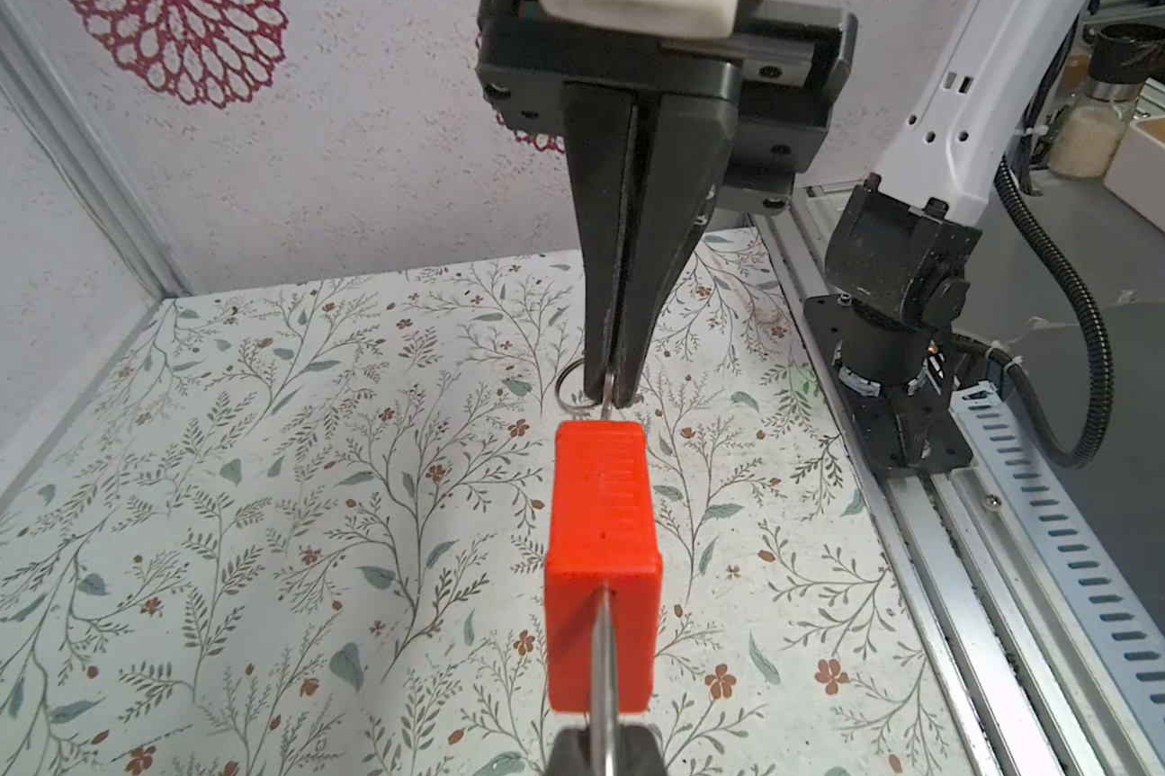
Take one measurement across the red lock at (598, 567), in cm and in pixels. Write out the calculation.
Physical size ≈ 2.0 cm
Edge pixels: (544, 567), (662, 567)
Size in pixels = 662 - 544 = 118 px
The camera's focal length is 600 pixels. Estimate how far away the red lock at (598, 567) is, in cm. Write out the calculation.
Distance = focal length * physical size / size in pixels = 600 * 2.0 / 118 = 10.2 cm
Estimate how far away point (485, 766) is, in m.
0.339
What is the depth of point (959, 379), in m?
0.487
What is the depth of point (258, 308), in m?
0.689
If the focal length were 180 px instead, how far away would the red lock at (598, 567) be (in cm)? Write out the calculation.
Distance = focal length * physical size / size in pixels = 180 * 2.0 / 118 = 3.1 cm
